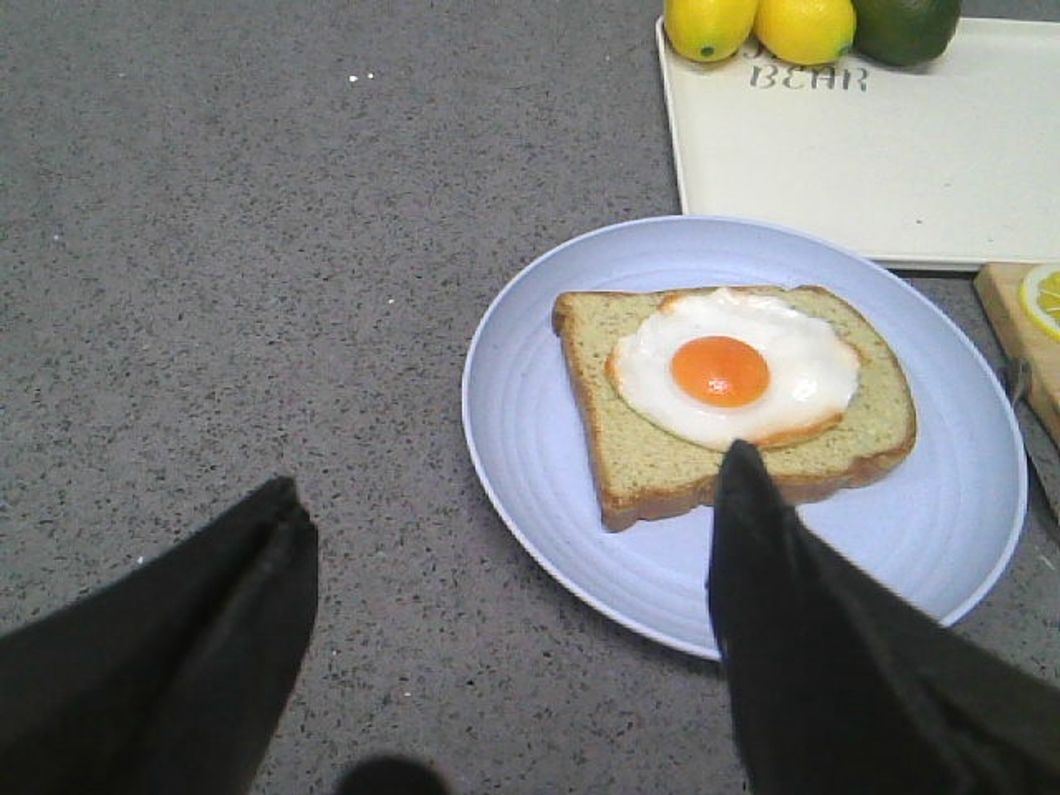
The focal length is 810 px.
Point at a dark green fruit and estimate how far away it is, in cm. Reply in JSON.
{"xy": [900, 32], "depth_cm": 53.2}
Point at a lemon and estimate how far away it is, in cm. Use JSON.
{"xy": [804, 32], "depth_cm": 53.2}
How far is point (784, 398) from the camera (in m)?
0.330
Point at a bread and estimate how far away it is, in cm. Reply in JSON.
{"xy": [650, 472], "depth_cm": 31.6}
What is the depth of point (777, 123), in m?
0.516
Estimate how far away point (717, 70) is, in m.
0.555
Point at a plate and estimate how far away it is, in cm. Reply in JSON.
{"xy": [933, 530], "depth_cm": 32.4}
